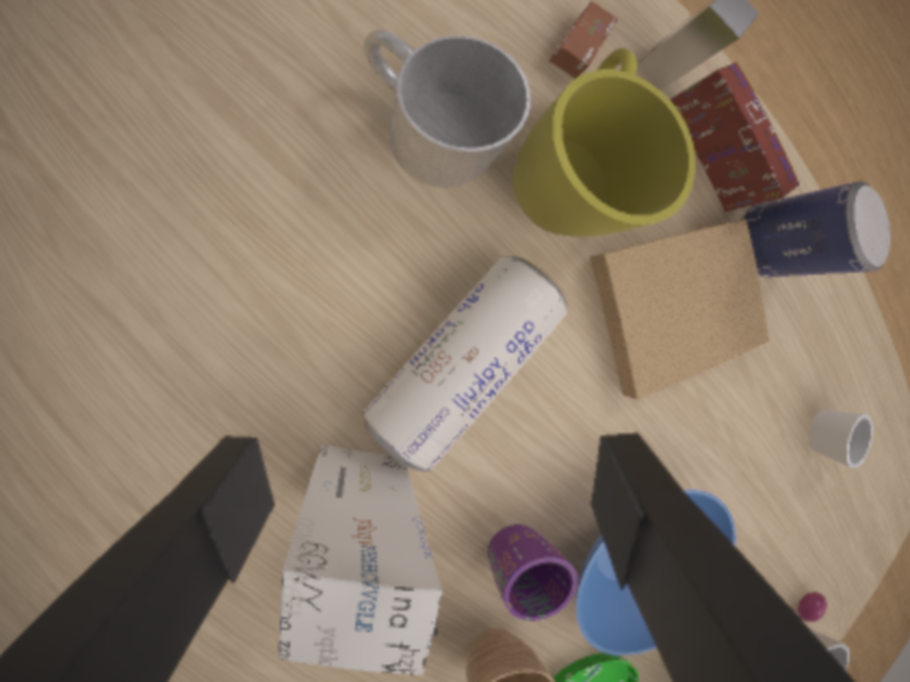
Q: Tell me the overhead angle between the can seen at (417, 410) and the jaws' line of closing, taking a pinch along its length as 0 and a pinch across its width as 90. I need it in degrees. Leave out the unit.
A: 46
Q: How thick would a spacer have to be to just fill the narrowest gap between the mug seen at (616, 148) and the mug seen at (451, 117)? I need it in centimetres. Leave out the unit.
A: 1
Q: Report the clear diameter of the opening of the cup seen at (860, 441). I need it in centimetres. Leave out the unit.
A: 5
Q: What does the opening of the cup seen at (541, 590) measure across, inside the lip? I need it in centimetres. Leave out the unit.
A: 4
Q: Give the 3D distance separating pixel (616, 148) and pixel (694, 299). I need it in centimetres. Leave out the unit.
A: 12
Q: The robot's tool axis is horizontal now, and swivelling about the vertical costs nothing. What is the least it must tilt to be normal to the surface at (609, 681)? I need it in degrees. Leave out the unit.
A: 89
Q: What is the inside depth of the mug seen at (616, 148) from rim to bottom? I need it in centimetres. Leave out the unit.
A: 9
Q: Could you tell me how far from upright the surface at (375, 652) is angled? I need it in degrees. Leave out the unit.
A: 90
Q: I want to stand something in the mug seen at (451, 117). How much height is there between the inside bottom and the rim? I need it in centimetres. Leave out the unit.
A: 7
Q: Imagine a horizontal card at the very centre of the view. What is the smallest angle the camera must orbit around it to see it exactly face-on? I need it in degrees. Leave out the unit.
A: 11
